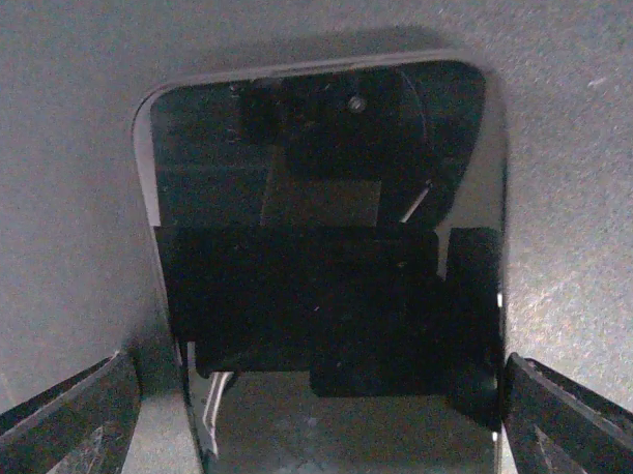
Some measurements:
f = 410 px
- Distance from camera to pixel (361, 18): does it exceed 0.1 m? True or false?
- false
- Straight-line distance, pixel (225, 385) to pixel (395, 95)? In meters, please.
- 0.069 m
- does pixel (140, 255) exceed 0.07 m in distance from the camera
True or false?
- true
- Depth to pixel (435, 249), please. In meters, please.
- 0.082 m
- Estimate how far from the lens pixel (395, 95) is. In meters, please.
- 0.075 m
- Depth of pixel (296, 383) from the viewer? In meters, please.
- 0.088 m
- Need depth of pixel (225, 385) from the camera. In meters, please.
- 0.088 m
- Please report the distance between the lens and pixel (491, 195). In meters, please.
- 0.080 m
